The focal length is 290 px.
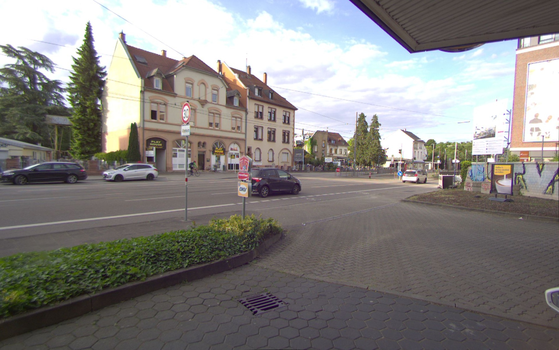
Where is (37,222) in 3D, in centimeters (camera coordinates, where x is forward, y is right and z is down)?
(782, -666, 119)

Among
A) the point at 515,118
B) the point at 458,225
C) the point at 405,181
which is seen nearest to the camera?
the point at 458,225

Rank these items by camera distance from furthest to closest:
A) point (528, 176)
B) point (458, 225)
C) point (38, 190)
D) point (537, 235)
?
point (528, 176) → point (38, 190) → point (458, 225) → point (537, 235)

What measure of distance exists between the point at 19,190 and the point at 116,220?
981cm

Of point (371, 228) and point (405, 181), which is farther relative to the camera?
point (405, 181)

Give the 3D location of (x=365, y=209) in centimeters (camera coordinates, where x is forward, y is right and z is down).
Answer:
(1115, 327, 120)

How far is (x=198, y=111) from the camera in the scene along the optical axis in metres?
38.2

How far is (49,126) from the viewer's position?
59.6m

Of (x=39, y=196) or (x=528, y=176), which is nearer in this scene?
(x=39, y=196)

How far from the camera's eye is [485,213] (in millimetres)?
9358

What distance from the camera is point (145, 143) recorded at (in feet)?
110

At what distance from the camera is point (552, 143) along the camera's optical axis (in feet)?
99.8

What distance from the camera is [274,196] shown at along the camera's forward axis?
1463cm

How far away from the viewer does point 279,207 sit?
1144 centimetres

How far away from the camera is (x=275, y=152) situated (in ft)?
165

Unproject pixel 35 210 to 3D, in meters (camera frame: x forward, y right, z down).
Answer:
(9.24, -7.93, 1.04)

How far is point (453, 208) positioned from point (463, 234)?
4.35 meters

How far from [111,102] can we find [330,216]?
38.0 meters

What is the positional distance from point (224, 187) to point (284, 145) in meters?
34.4

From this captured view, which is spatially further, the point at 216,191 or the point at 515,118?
the point at 515,118

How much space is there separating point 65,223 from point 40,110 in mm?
70395

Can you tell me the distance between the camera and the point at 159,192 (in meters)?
14.5

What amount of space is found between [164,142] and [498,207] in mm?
33715
